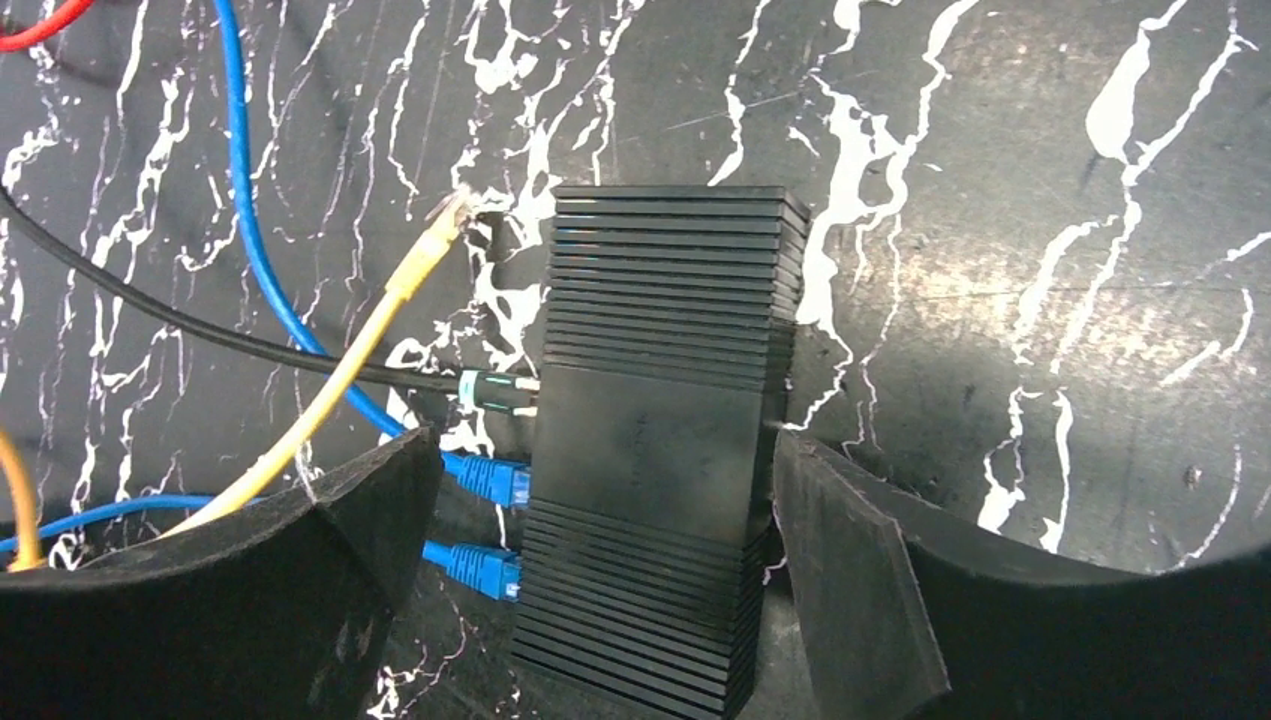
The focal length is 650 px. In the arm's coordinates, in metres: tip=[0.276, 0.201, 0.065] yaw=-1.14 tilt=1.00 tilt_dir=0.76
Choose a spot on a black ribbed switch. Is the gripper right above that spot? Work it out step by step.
Black ribbed switch: pixel (676, 258)
Going straight down, the gripper lands at: (647, 437)
Gap right in the picture ≈ 0.010 m
Gap up in the picture ≈ 0.046 m
Picture right, in the arm's axes = (cos(yaw), sin(yaw)) = (cos(-1.14), sin(-1.14)) = (0.418, -0.909)
Picture up, in the arm's axes = (-sin(yaw), cos(yaw)) = (0.909, 0.418)
Move = gap right · picture right + gap up · picture up = 0.010 · (0.418, -0.909) + 0.046 · (0.909, 0.418) = (0.046, 0.010) m
Goal = tip + move = (0.276, 0.201) + (0.046, 0.010) = (0.322, 0.211) m
Distance to move = √(0.046² + 0.010²) = 0.047 m
Lined up (within 0.02 m)? 0.047 ≥ 0.02, so no
